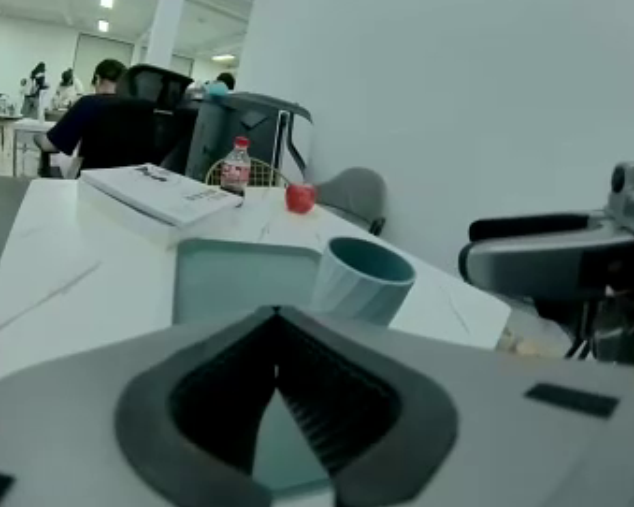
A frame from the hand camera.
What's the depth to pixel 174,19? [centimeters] 177.8 cm
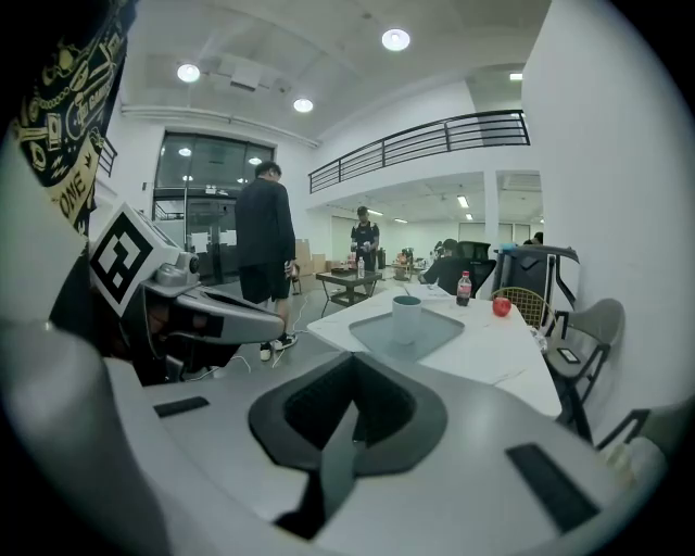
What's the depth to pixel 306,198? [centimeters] 544.1 cm
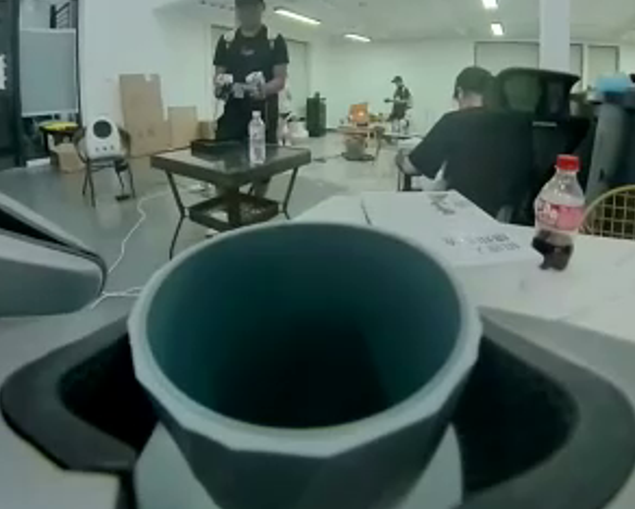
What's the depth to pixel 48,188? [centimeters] 291.3 cm
